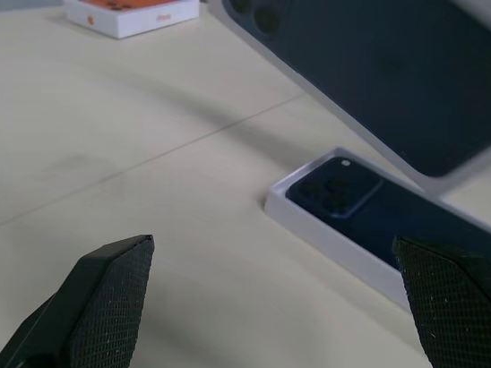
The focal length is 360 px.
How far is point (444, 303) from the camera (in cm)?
7.6
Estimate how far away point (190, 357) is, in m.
0.14
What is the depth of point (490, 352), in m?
0.06
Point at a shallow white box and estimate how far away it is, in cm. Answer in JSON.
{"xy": [119, 24], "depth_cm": 40.9}
